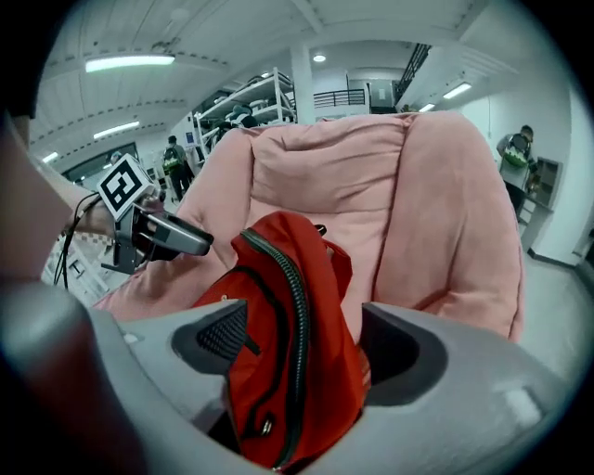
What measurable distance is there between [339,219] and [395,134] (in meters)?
0.20

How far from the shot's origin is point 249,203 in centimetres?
37.4

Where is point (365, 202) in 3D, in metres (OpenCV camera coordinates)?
(0.121, -0.057, 0.243)

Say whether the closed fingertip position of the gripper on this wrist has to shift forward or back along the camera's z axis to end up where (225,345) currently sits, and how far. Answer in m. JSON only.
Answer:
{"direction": "back", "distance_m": 0.046}

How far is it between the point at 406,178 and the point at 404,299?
18.7 cm

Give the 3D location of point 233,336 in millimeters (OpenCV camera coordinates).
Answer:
(-40, 61, 68)

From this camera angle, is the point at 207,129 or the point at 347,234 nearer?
the point at 347,234

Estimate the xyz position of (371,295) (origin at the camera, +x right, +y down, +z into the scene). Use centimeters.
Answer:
(12.4, 10.7, 21.5)

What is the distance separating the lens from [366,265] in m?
0.23

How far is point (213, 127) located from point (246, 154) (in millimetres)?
2948

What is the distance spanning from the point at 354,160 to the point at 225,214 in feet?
1.06

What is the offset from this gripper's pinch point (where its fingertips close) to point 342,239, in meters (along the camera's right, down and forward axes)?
(0.085, -0.041, 0.148)

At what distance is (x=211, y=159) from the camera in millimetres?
338

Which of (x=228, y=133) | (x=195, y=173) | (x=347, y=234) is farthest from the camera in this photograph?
(x=195, y=173)

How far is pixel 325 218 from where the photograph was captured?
11.20 inches

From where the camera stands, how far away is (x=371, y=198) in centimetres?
23.8

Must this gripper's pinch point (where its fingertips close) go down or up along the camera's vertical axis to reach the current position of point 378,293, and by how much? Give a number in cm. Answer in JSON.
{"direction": "down", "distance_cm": 4.6}

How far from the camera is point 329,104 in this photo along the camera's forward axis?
4281 millimetres

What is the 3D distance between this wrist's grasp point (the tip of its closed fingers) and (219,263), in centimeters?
31.2

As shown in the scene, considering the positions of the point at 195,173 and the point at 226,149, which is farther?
the point at 195,173

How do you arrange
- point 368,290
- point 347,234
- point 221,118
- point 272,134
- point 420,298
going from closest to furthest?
1. point 420,298
2. point 368,290
3. point 347,234
4. point 272,134
5. point 221,118

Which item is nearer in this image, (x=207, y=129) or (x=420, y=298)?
(x=420, y=298)

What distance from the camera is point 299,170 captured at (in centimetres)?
27.7

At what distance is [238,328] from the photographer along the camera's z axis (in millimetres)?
72

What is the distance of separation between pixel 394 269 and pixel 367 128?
25.5 cm

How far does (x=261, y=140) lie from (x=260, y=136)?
0.099 ft

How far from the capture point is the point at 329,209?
0.28 metres
